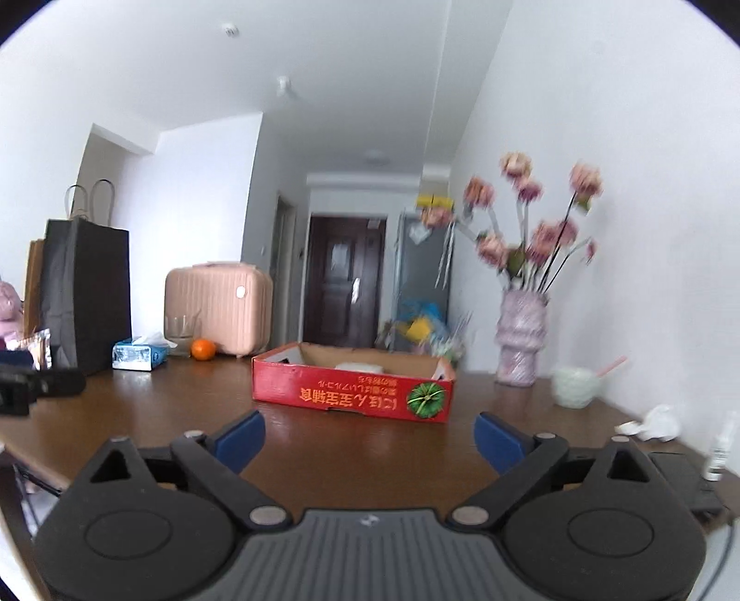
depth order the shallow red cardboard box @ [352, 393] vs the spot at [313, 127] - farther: the spot at [313, 127]
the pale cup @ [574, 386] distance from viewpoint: 24 in
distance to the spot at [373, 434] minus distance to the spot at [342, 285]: -184 in
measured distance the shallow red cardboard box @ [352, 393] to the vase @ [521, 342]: 19 in
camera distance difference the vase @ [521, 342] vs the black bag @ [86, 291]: 11 in
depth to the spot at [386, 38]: 66 in
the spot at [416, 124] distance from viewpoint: 116 in
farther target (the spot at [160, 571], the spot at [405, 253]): the spot at [405, 253]
